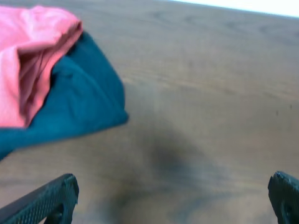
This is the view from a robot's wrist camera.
To aim the arm at the coral shirt seen at [4, 68], jog it 17.9cm to the left and 2.1cm up.
